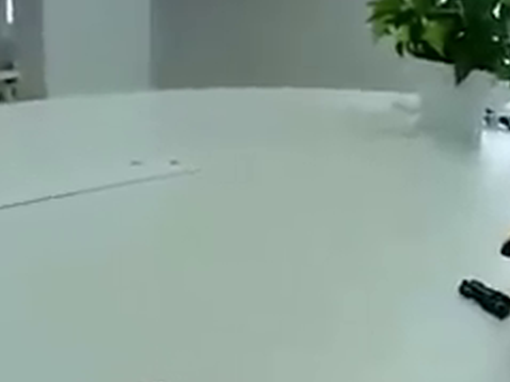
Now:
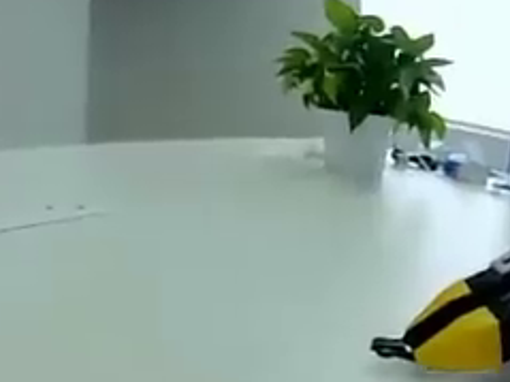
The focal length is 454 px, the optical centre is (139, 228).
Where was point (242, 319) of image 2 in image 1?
[422, 333]
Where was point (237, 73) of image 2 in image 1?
[307, 23]
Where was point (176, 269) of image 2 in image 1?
[316, 253]
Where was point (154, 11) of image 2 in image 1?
out of view
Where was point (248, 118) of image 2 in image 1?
[319, 69]
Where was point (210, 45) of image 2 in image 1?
out of view
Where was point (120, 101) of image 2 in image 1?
[184, 50]
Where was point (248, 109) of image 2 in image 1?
[319, 61]
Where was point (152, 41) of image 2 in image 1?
out of view
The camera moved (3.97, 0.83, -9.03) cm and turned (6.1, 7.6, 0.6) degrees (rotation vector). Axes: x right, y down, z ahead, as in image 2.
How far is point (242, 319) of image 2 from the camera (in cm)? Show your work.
Same point in image 1: (422, 333)
Lens distortion: too large to triangulate
Estimated depth ≈ 26.8 cm
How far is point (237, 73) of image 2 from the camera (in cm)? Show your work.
Same point in image 1: (307, 23)
Lens distortion: too large to triangulate
Estimated depth ≈ 267.2 cm
